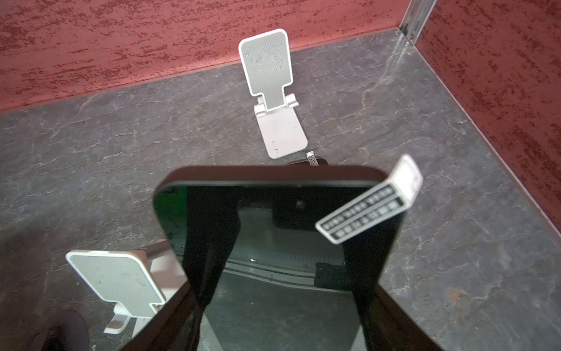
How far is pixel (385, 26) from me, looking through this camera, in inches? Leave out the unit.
18.0
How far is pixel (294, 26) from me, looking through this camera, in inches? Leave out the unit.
16.3
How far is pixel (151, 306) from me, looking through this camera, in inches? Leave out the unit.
7.3
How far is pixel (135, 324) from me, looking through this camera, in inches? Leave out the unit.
9.4
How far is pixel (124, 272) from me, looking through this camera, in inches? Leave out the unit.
6.3
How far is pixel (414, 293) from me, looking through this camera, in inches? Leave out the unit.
9.0
